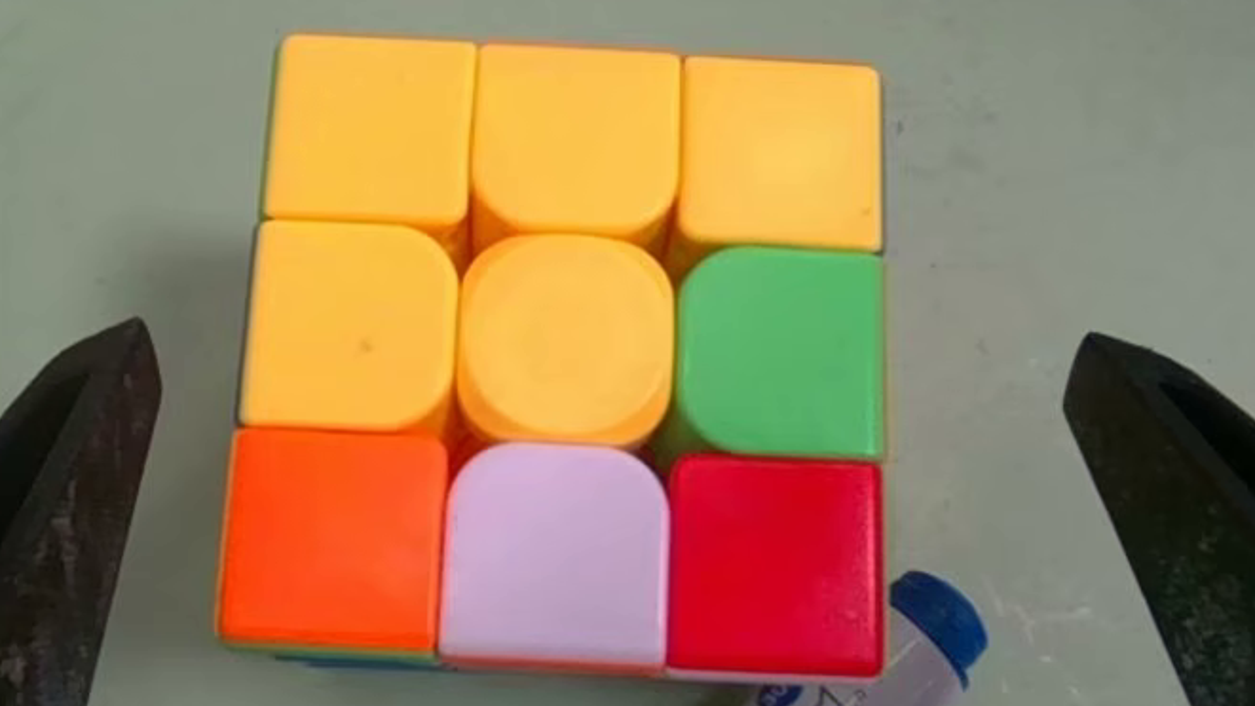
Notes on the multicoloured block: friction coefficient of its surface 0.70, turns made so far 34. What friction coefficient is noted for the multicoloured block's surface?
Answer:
A coefficient of 0.70
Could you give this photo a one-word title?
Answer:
Puzzle
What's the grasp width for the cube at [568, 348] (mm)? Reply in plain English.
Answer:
Best guess: 19 mm.
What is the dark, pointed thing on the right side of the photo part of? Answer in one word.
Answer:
Gripper
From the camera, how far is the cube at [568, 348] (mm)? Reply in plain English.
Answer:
I'd estimate 105 mm.
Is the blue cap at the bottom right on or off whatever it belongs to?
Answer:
The blue cap is on.
